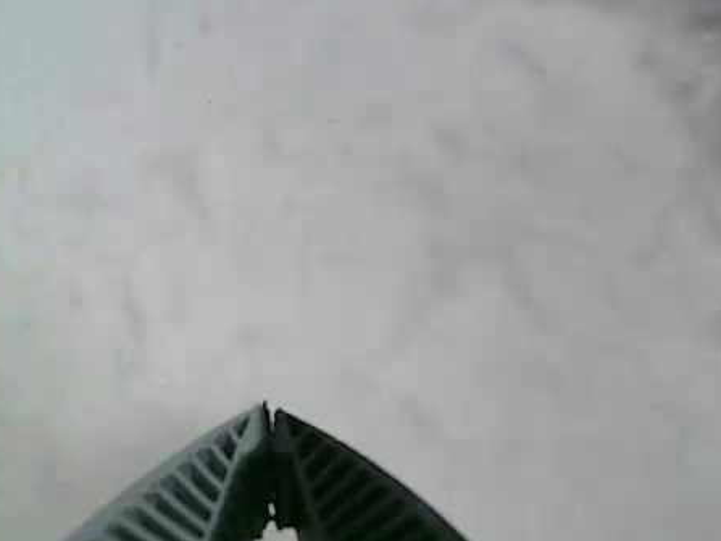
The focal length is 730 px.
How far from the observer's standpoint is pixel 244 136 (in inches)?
7.20

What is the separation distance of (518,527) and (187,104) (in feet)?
0.424

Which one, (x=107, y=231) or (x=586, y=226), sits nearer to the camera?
(x=586, y=226)

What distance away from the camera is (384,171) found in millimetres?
172

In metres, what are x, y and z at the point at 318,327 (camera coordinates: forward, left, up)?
(0.162, 0.009, -0.013)

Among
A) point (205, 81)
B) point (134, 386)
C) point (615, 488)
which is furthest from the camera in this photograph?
point (205, 81)

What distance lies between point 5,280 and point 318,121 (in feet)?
0.291

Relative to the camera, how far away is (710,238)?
15.3 cm

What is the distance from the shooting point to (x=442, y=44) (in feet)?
0.596

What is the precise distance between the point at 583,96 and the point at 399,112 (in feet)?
0.136

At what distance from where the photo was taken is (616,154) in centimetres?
16.3

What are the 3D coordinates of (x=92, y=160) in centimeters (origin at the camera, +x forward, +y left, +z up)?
(18.9, 7.0, 2.9)

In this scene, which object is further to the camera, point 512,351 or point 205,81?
point 205,81

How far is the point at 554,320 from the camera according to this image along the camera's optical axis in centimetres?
15.3

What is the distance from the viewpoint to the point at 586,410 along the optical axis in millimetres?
145

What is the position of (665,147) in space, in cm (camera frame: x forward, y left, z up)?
(16.2, -6.5, 2.6)

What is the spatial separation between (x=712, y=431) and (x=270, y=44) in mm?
136

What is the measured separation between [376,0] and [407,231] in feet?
0.214

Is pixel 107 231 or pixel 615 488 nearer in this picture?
pixel 615 488

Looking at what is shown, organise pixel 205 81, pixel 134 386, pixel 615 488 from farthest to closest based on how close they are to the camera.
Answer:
pixel 205 81
pixel 134 386
pixel 615 488

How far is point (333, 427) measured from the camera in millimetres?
153

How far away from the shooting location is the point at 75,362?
0.169 m

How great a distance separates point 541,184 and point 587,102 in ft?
0.074
